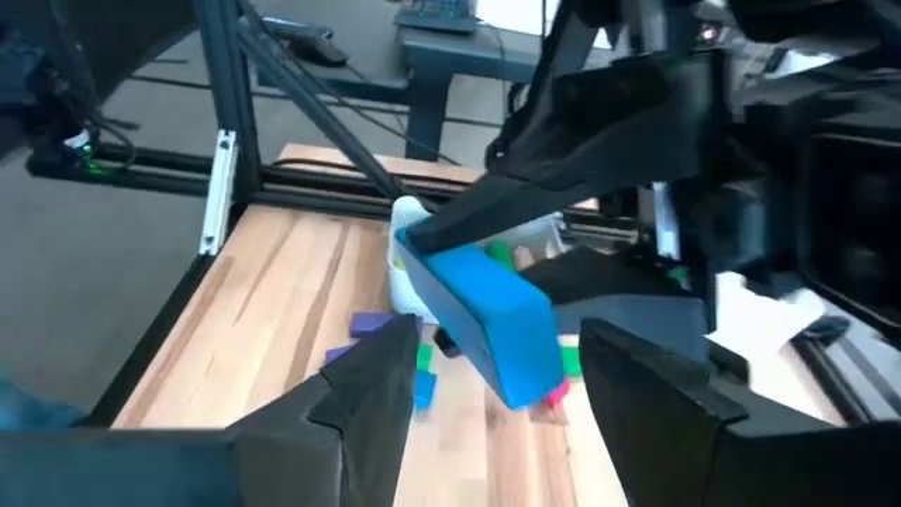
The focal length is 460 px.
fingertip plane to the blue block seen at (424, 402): 10 inches.
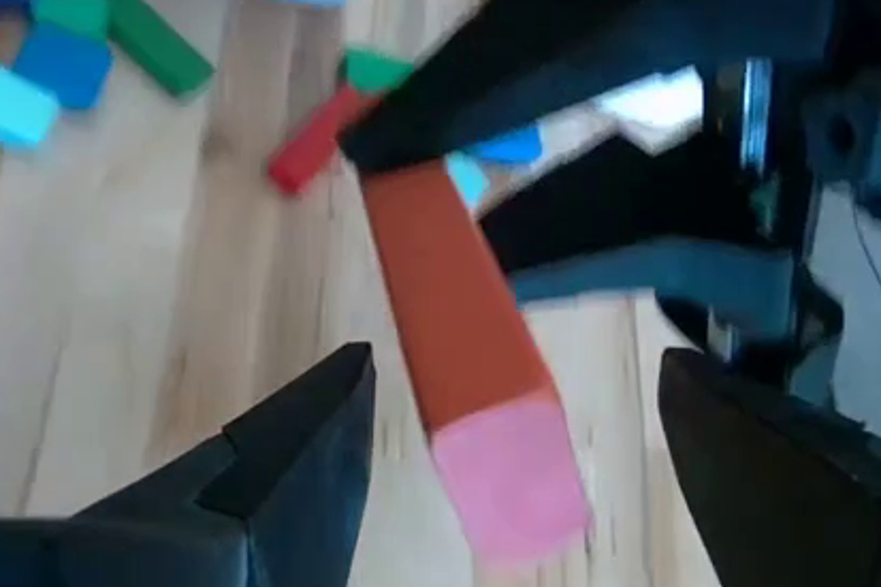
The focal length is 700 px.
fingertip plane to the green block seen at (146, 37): 11 inches.
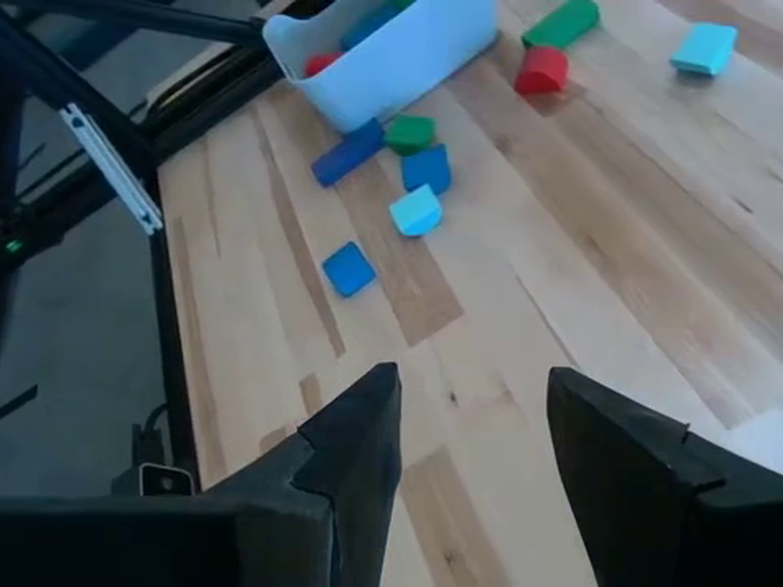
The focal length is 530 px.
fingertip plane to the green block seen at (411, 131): 15 inches.
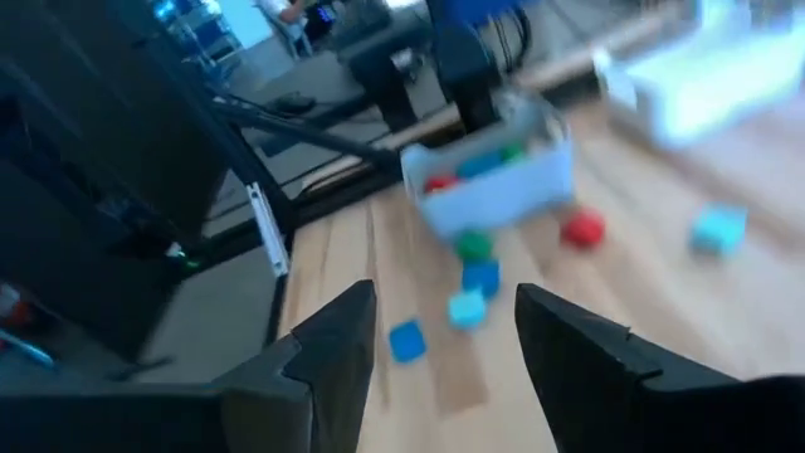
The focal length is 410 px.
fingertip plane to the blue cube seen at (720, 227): 9 inches.
